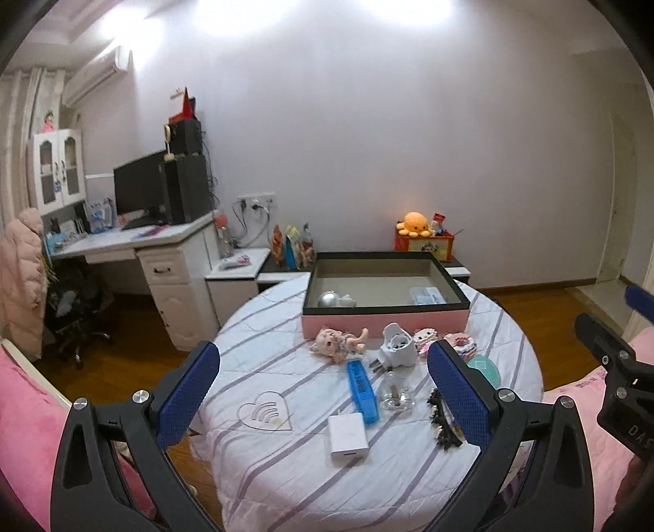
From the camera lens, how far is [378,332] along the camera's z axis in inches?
15.40

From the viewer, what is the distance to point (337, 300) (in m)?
0.409

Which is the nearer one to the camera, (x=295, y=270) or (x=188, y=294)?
(x=188, y=294)

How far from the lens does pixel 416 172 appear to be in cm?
138.0

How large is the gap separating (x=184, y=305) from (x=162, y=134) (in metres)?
1.177

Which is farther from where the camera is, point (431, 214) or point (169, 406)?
point (431, 214)

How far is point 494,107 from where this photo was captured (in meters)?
1.123

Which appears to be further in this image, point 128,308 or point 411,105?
point 128,308

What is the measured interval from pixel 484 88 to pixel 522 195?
2.705 ft

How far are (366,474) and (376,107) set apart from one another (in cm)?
157.3

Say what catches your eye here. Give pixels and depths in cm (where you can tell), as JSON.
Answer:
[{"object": "white charger", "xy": [348, 434], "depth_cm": 22.1}, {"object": "blue case", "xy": [362, 387], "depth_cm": 29.1}, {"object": "striped white cloth", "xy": [286, 463], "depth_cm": 20.6}, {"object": "monitor", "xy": [139, 197], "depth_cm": 130.3}, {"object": "white toy", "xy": [335, 300], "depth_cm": 42.4}, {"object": "clear packet", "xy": [427, 295]}]

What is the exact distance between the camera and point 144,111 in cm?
120.8

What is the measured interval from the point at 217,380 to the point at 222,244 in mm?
1273

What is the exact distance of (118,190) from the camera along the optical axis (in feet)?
4.213

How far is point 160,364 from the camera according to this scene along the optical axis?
4.040 ft

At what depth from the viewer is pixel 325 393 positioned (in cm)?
29.7

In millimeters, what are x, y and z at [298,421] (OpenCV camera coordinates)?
(-27, 179, 258)

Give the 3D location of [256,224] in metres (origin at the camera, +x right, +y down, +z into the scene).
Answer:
(-0.401, -0.282, 1.535)
